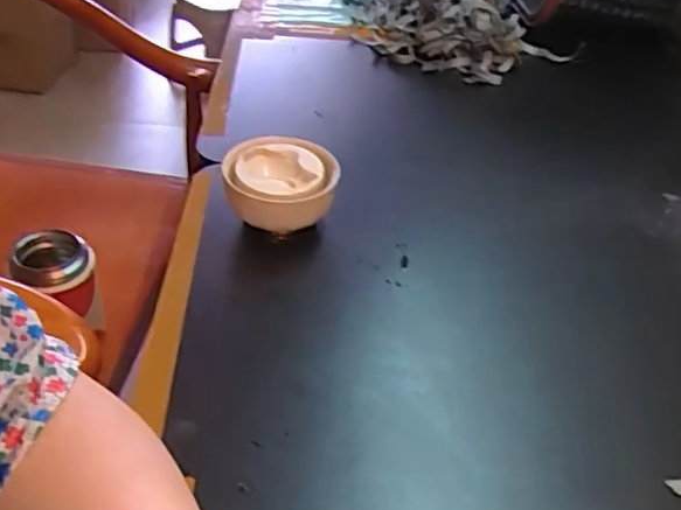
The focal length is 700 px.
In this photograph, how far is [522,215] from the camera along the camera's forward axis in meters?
0.648

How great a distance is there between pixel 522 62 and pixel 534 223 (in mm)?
349

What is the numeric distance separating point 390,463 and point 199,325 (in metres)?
0.166

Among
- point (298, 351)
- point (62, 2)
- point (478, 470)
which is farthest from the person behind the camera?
point (62, 2)

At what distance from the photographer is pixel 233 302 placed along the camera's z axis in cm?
51.0

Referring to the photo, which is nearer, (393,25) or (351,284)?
(351,284)

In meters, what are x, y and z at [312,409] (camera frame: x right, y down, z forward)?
(-0.018, 0.098, 0.445)

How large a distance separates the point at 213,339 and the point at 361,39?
565 mm

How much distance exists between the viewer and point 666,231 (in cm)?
62.0

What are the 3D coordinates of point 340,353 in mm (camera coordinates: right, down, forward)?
(0, 67, 479)

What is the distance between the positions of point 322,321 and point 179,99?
1.774 m

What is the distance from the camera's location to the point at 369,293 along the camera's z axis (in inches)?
20.79

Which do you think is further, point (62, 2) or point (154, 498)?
point (62, 2)

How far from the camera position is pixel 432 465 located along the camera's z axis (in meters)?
0.424

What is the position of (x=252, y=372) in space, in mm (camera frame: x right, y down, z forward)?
(-58, 78, 462)

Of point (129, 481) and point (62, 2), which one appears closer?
point (129, 481)

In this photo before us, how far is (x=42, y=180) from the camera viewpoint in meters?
1.103

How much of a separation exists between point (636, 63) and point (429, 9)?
0.959ft

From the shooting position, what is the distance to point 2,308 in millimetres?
348

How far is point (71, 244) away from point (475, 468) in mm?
543

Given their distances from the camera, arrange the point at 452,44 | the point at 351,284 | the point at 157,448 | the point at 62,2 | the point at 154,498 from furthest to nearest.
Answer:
the point at 62,2
the point at 452,44
the point at 351,284
the point at 157,448
the point at 154,498

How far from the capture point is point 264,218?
1.784 ft

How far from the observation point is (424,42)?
0.889m
